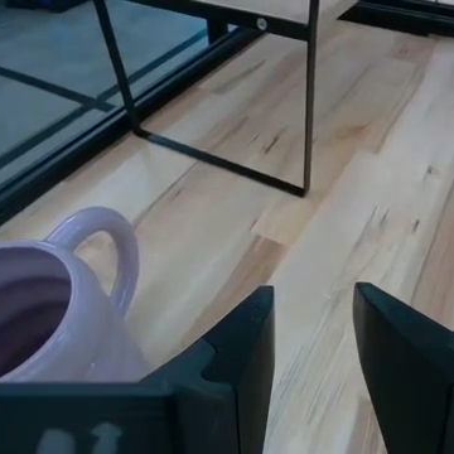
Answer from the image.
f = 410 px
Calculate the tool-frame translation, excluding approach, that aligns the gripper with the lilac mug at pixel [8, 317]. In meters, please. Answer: left by 0.147 meters, then down by 0.057 meters
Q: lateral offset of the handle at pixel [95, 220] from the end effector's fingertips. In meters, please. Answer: left by 0.108 meters
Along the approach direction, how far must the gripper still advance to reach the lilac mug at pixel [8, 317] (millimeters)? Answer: 84 millimeters
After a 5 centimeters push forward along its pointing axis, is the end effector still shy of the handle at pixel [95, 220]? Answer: yes
